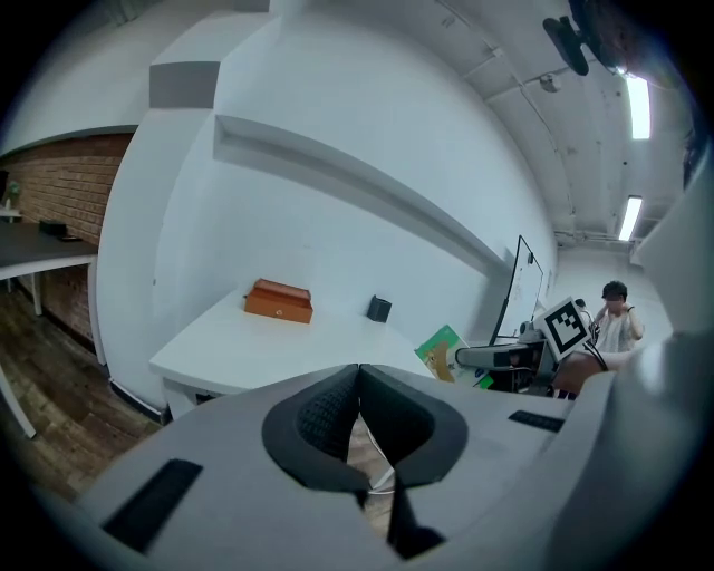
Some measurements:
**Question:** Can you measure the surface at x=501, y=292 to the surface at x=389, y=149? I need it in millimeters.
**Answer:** 2047mm

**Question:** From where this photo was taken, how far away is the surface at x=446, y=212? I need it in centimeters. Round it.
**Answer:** 94cm

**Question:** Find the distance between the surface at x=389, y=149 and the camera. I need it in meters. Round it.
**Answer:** 0.73m

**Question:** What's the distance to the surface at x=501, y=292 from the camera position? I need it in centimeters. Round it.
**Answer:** 172cm

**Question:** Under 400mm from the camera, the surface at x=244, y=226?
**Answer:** nope

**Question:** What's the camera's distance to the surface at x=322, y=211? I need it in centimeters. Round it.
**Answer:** 82cm

